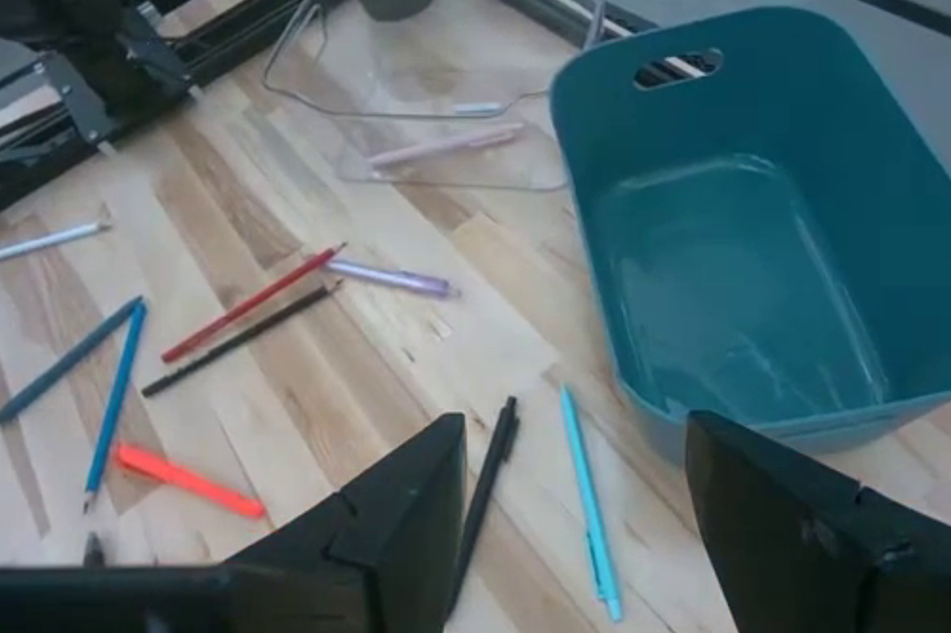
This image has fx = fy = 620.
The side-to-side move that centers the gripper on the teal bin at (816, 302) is 189 millimetres right.
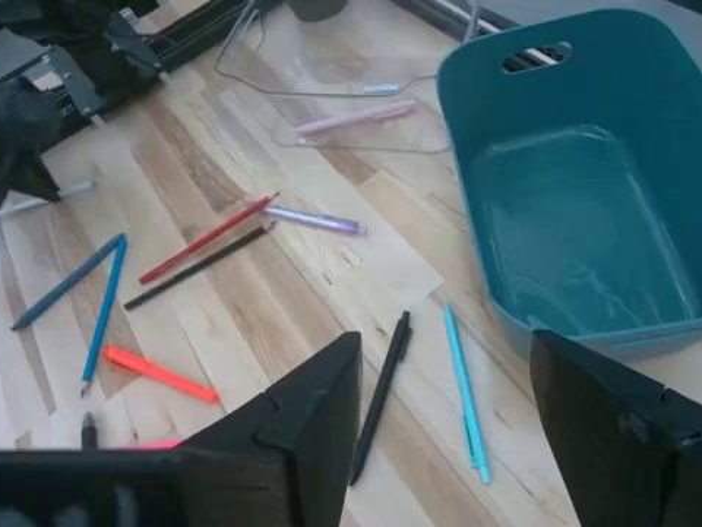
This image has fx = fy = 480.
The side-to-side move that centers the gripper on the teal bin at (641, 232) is 198 millimetres right.
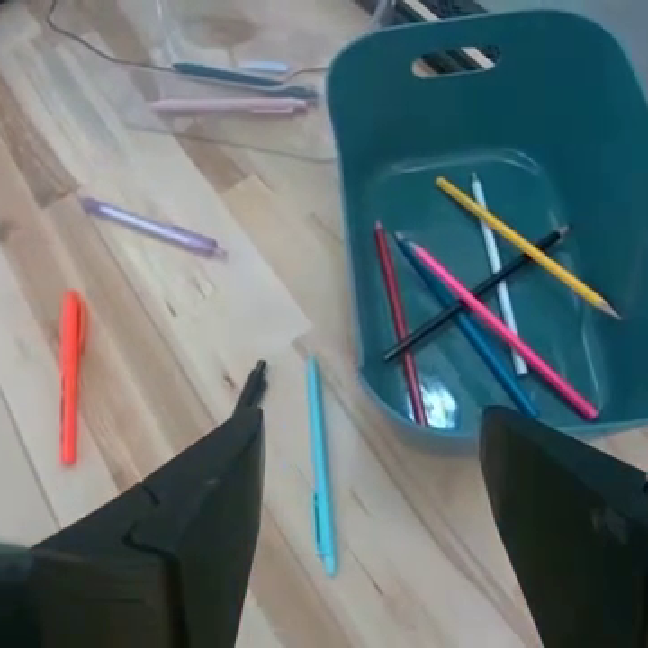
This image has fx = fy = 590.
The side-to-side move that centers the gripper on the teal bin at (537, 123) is 154 millimetres right.
